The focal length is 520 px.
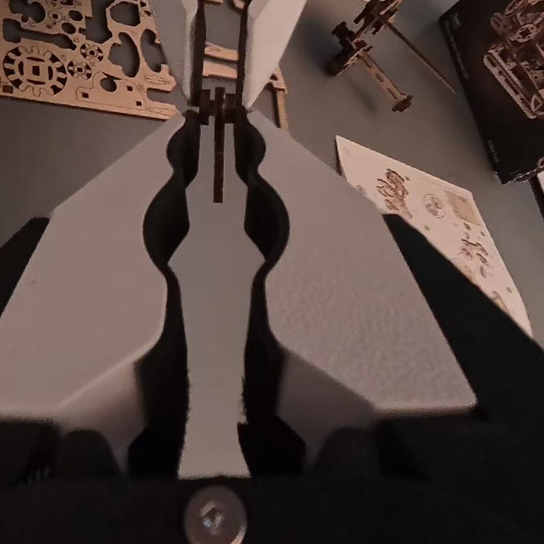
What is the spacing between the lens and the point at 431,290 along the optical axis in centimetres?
8.5

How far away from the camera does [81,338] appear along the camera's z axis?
74mm

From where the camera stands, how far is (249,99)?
147 millimetres

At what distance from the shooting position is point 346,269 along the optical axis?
8.7 cm

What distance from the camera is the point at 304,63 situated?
364 mm

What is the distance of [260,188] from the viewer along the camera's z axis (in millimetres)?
102

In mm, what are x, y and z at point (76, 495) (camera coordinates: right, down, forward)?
(-20, 21, 57)

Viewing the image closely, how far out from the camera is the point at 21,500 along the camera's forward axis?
0.056 meters

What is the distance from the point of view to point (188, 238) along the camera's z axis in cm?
26.0

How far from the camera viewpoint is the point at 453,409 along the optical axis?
72 mm

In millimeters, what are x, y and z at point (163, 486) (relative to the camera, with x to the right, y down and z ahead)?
(-11, 21, 58)
